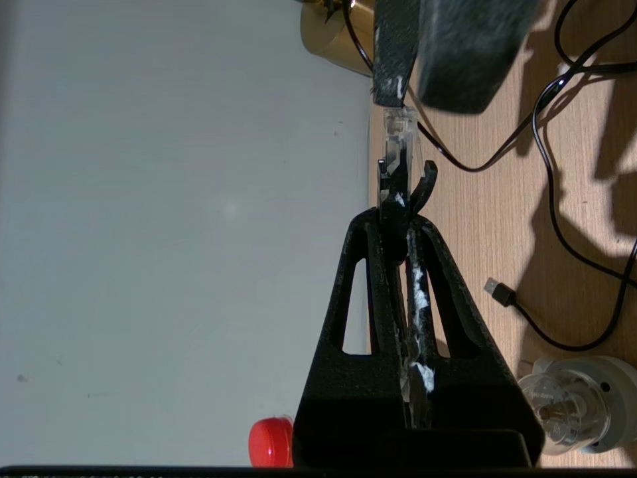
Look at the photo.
Estimate depth: the point at (x=309, y=318). Use mm. Number only.
Answer: 477
Tell me how far into the scene the point at (x=281, y=238) sits, measured from the camera. Use mm. Number only.
Answer: 473
How long would a straight line from the point at (x=40, y=301) to the point at (x=133, y=164) be? Use mm. Number only.
Answer: 139
